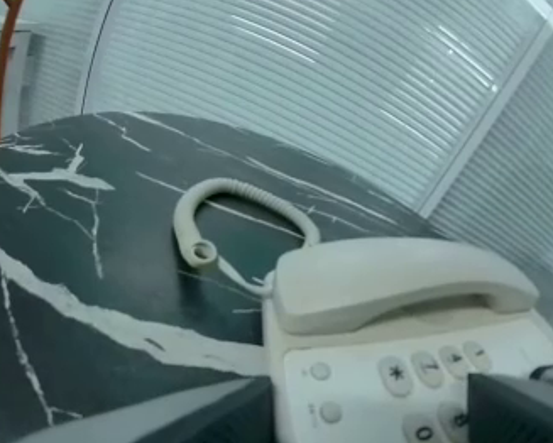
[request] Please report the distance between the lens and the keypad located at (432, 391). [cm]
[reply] Around 7.3cm
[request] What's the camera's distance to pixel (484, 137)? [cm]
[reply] Around 52.2cm
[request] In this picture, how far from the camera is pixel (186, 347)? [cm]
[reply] Around 11.7cm
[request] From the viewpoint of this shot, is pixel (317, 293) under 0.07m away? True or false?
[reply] False
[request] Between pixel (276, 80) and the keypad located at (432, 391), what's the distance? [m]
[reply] Around 0.682m
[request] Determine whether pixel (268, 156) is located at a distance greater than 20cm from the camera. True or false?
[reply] True
